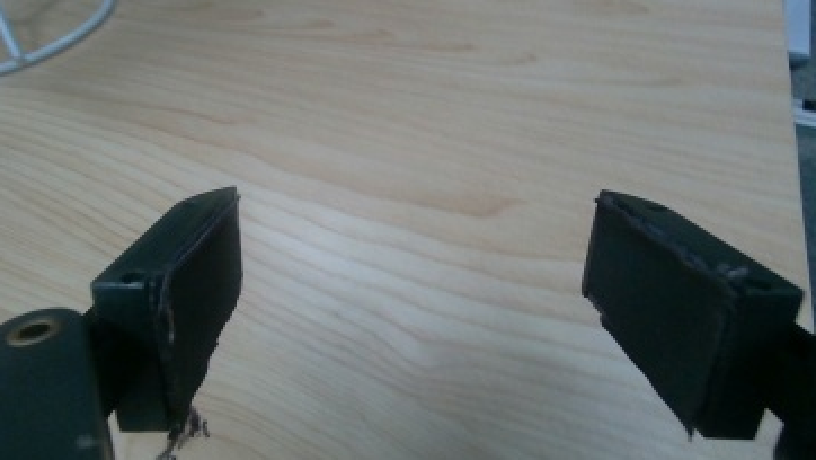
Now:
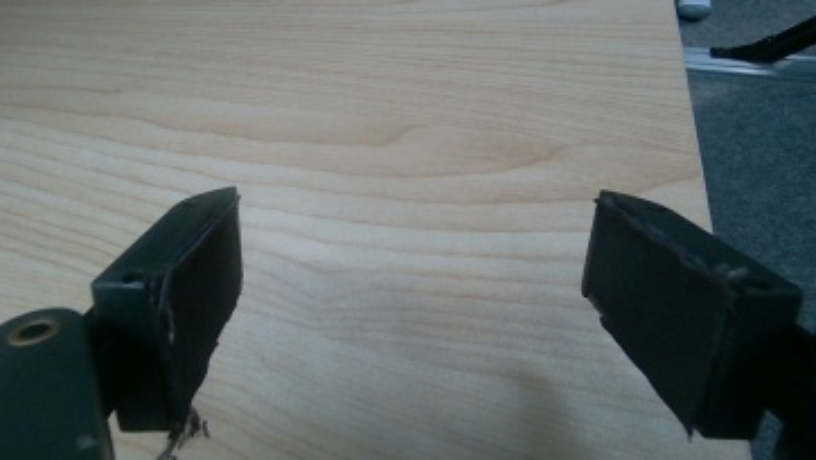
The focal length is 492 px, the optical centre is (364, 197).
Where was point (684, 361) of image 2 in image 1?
on the gripper
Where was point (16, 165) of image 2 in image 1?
[141, 185]
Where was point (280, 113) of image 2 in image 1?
[385, 168]
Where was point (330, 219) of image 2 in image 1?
[429, 287]
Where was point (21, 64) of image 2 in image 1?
[145, 82]
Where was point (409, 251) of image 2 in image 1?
[504, 332]
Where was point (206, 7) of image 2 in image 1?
[315, 44]
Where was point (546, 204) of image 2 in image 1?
hidden
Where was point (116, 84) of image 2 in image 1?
[230, 115]
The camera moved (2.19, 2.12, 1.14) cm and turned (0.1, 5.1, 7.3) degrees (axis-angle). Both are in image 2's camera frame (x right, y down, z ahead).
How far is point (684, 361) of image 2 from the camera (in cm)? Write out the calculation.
In image 1: it moves with the camera, so can't triangulate
Depth ~ 7.1 cm
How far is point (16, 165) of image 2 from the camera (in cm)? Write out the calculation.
In image 1: (141, 185)
Lens distortion: small
Without the rotation = (141, 185) rotated by (-0.1, -5.1, -7.3) degrees = (86, 218)
Parallax in x = 86 - 16 = 70 px
Pixels from centre = 86 - 364 = -278 px
Depth = (focal length * move right - pixels from centre * move ahead) / parallax = (492 * 2.19 - (-278) * 1.14) / 70 = (1077.48 - (-316.92)) / 70 = 1394.4 / 70 = 19.9 cm
